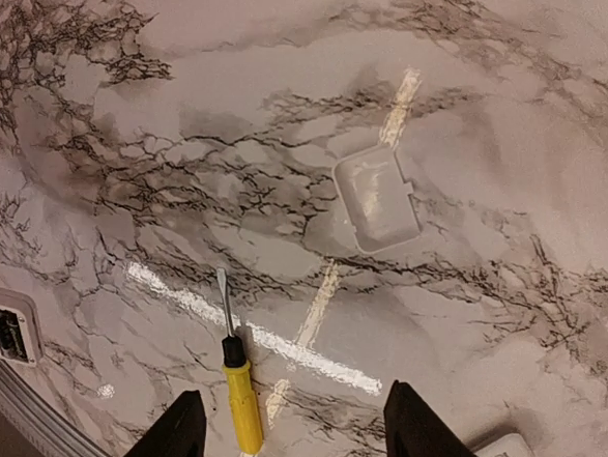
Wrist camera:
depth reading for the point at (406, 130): 0.192 metres
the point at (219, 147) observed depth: 0.219 metres
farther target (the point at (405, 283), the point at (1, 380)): the point at (1, 380)
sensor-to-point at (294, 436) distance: 0.236 metres
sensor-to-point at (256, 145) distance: 0.214 metres
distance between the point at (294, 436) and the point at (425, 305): 0.138 metres
